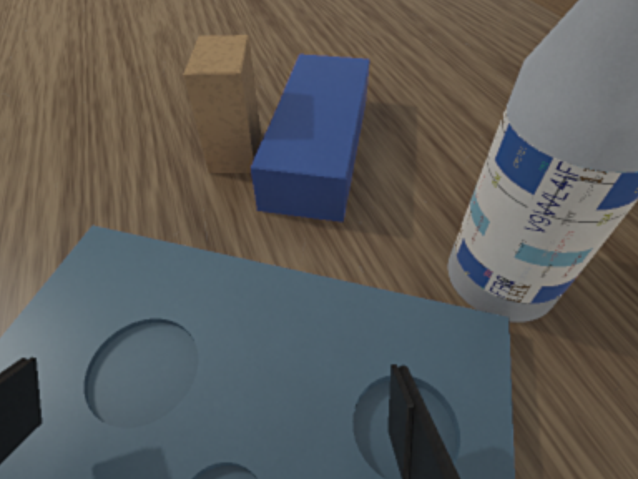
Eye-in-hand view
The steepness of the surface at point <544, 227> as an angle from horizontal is 90°.
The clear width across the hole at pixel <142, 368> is 4 cm.
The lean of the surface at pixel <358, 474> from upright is 90°.
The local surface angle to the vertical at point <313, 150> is 90°.
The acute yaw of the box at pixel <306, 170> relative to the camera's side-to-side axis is 80°.
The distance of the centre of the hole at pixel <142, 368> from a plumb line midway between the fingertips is 4 cm.
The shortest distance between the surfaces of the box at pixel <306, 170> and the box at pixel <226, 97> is 1 cm.
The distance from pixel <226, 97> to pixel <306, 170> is 6 cm.
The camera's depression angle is 50°.
